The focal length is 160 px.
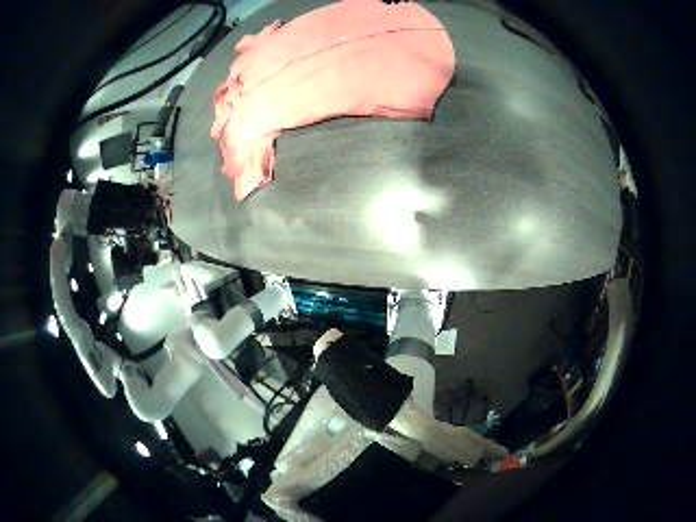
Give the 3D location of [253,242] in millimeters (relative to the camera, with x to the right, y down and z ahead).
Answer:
(-248, -40, 423)

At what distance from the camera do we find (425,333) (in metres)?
0.267

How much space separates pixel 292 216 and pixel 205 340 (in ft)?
1.274

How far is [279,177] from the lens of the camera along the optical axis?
318 millimetres

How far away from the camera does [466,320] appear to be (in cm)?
95.2

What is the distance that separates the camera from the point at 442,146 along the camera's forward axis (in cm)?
18.3

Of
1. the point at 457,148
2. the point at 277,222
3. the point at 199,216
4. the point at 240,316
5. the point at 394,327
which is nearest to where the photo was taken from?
the point at 457,148

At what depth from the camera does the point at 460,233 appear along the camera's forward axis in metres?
0.212

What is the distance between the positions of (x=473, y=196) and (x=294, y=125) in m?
0.321

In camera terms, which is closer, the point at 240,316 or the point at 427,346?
the point at 427,346

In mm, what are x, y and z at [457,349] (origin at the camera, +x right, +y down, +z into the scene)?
(937, 747, 1041)

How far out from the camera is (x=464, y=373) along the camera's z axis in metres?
1.067

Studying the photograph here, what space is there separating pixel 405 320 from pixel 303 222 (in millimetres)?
290

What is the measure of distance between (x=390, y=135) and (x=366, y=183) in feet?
0.279

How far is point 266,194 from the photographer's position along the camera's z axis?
13.71 inches

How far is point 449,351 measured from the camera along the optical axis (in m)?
1.082

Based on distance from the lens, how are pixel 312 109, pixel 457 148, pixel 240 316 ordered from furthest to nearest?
pixel 240 316 > pixel 312 109 > pixel 457 148

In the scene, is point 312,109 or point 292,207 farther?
point 292,207

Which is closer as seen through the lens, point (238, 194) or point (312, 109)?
point (312, 109)

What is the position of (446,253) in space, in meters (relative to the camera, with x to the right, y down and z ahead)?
(0.163, -0.006, 0.230)

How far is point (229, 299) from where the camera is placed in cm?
141.4

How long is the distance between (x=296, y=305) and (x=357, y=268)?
346mm

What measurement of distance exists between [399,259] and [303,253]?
0.201 meters
